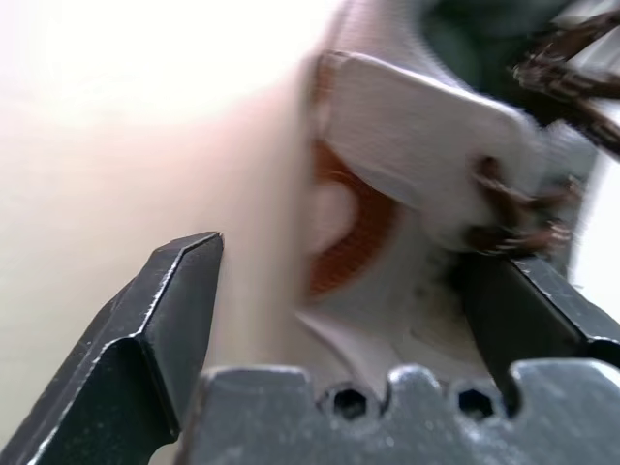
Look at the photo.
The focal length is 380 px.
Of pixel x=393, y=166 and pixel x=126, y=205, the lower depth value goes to pixel x=393, y=166.
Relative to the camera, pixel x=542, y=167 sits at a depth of 71mm.
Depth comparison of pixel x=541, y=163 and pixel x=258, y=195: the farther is pixel x=258, y=195.
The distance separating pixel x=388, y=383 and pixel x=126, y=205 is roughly 79mm.
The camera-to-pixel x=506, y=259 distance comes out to 76mm.
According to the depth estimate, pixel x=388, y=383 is 58mm from the camera.
